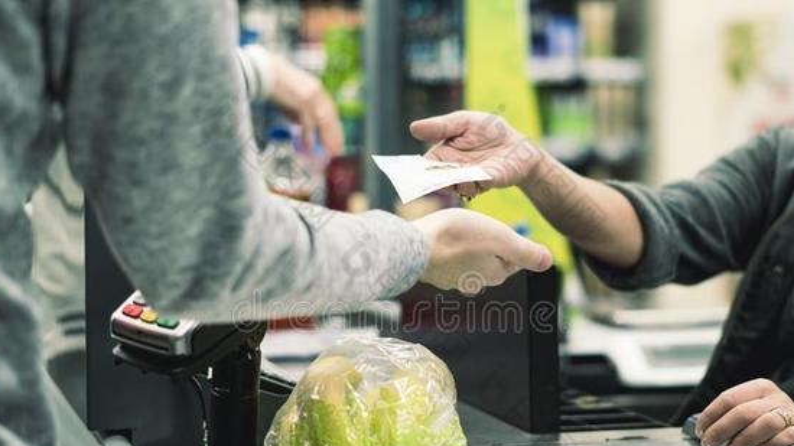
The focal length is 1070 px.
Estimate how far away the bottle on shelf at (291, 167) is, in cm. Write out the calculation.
Endpoints: (290, 126), (290, 197)
Real size ≈ 19.9 cm
Size in pixels = 197 - 126 = 71 px
Distance from the camera = focal length * real size / size in pixels = 1070 * 19.9 / 71 = 299.9 cm
